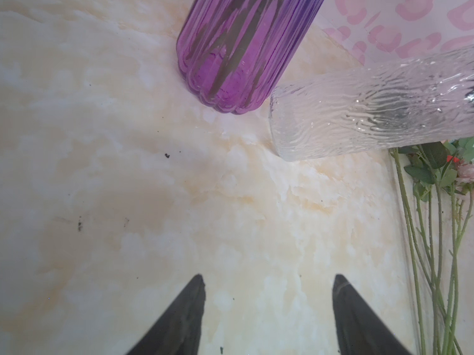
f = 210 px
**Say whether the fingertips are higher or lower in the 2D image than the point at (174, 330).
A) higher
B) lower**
A

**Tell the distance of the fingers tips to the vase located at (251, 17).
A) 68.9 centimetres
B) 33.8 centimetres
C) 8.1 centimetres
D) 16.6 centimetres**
D

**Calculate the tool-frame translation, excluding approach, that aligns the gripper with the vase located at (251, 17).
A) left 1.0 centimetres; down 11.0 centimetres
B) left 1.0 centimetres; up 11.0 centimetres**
B

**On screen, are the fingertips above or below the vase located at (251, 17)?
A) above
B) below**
B

